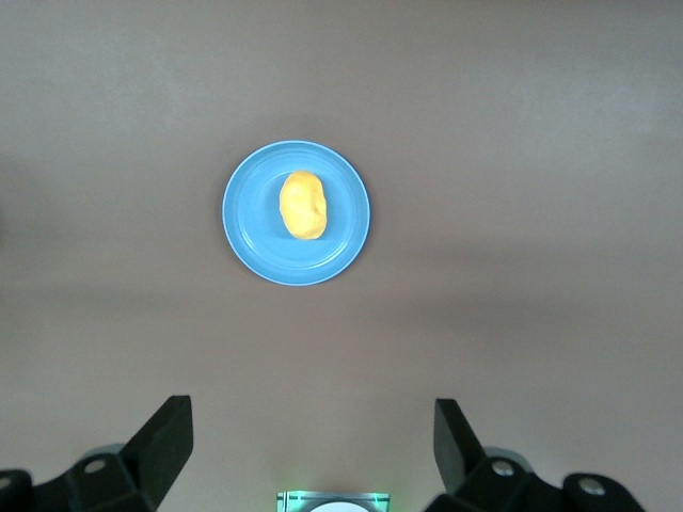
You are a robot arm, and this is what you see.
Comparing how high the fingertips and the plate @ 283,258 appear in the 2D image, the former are lower.
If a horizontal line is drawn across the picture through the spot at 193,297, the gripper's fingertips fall below it.
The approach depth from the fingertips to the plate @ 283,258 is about 43 centimeters.
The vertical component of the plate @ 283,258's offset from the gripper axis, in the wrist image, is 1 centimeter up.
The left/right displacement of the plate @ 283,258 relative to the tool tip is 7 centimeters left.
